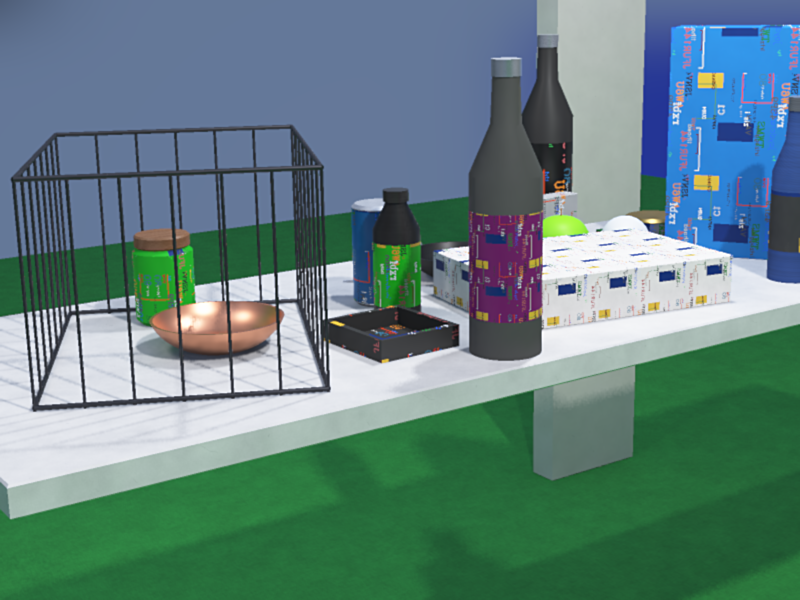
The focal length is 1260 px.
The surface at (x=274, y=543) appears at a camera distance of 270 centimetres.
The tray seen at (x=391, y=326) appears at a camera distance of 141 centimetres.
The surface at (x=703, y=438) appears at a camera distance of 328 centimetres.
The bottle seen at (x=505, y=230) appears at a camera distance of 125 centimetres.
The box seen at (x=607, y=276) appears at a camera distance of 142 centimetres.
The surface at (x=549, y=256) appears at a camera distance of 150 centimetres.
